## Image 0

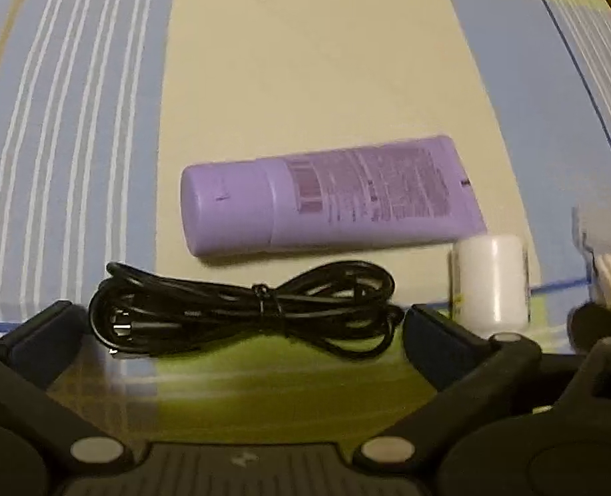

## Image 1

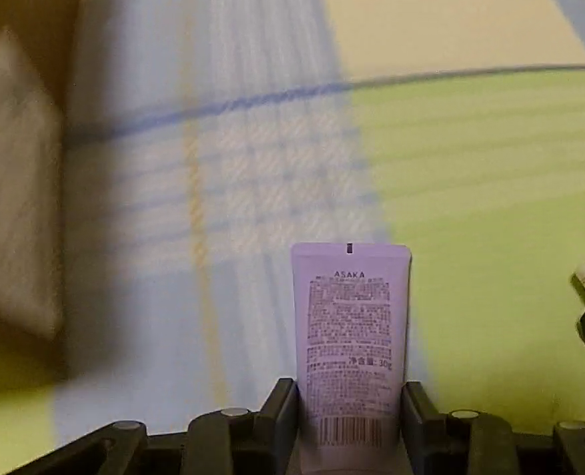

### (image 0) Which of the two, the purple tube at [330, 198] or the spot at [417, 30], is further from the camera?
the spot at [417, 30]

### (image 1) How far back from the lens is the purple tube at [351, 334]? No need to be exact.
151 mm or so.

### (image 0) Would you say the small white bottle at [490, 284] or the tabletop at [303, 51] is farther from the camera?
It's the tabletop.

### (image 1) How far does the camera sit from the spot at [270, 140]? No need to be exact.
About 216 mm from the camera.

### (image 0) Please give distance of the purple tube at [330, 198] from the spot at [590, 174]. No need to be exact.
Estimated: 146 mm.

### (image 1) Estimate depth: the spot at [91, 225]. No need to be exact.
Roughly 204 mm from the viewpoint.

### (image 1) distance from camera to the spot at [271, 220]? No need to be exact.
199 mm.

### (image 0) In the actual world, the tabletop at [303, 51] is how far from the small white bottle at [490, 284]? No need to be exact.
It comes to 123 mm.

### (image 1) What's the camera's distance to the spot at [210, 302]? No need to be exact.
Maybe 185 mm.

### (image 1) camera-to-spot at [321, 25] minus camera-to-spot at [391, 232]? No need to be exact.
Something like 54 mm.

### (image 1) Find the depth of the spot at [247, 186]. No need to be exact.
The spot at [247, 186] sits about 207 mm away.

